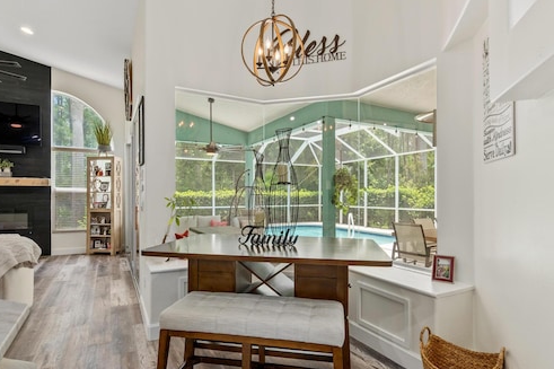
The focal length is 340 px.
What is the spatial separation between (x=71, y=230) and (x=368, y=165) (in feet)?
22.5

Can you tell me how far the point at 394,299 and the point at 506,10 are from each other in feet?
6.63

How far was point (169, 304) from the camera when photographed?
121 inches

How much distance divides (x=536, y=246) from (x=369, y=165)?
2.00 metres

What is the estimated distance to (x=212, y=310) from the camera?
6.10 feet

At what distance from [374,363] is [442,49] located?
2548 mm

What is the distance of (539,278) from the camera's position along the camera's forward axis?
65.9 inches

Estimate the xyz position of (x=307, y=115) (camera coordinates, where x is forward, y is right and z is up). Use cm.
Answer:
(406, 36, 81)

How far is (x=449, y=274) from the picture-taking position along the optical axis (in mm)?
2585

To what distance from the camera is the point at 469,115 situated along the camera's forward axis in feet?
8.46

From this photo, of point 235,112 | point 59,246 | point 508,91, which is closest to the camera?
point 508,91

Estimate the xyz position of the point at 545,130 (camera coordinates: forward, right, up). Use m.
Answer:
(1.67, 1.31, 0.26)

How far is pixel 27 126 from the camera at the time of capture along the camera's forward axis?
6992mm

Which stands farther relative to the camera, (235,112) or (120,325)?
(235,112)

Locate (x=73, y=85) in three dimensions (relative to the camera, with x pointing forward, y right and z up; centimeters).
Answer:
(766, -455, 221)

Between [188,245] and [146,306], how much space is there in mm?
1518

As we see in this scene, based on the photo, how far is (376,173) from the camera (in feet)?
11.6

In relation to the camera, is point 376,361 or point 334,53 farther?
point 334,53

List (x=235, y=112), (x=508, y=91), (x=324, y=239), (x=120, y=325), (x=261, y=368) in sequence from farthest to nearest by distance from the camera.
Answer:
(x=235, y=112) → (x=120, y=325) → (x=324, y=239) → (x=261, y=368) → (x=508, y=91)

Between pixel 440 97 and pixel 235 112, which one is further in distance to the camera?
pixel 235 112

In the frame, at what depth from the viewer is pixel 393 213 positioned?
336 cm

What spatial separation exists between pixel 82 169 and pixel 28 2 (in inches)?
148

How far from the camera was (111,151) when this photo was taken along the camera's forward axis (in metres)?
7.82
